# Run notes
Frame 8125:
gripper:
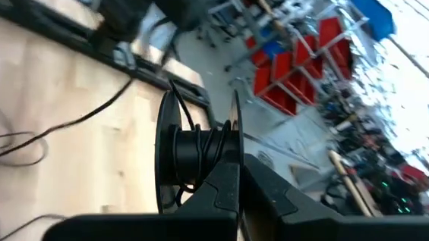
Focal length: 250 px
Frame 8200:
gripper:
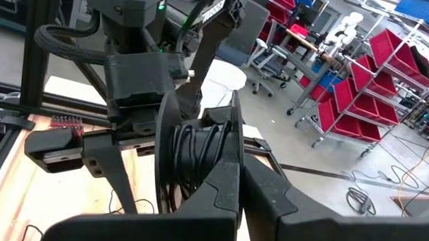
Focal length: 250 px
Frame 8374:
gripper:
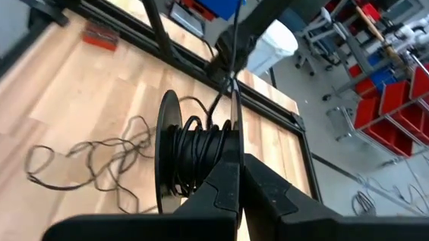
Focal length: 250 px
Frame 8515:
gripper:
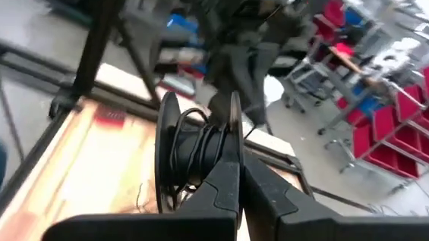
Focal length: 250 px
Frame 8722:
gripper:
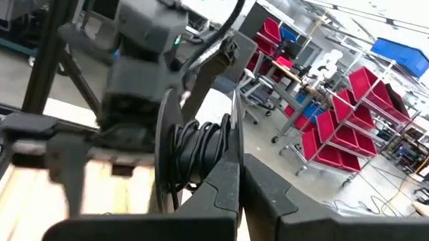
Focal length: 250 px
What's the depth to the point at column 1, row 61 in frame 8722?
Around 6 feet
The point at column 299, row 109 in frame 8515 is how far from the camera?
Around 13 feet
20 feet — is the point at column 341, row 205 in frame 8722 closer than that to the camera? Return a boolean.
True
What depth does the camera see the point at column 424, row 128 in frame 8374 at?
Around 9 feet
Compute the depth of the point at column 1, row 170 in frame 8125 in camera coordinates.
Around 1 foot
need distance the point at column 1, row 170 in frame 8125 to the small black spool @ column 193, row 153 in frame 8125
Around 1 foot
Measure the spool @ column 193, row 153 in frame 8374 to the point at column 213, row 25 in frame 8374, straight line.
Around 8 feet
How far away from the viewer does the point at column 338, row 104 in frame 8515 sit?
Around 12 feet
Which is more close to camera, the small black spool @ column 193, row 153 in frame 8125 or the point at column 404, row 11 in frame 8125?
The small black spool @ column 193, row 153 in frame 8125
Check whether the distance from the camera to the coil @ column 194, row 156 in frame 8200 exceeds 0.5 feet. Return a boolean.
False
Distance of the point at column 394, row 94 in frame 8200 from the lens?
Around 10 feet
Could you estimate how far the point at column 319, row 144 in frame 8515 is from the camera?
Around 11 feet
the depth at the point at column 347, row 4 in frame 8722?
Around 15 feet
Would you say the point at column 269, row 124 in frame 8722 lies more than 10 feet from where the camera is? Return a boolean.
True
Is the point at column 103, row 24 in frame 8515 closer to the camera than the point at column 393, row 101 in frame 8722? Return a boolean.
True
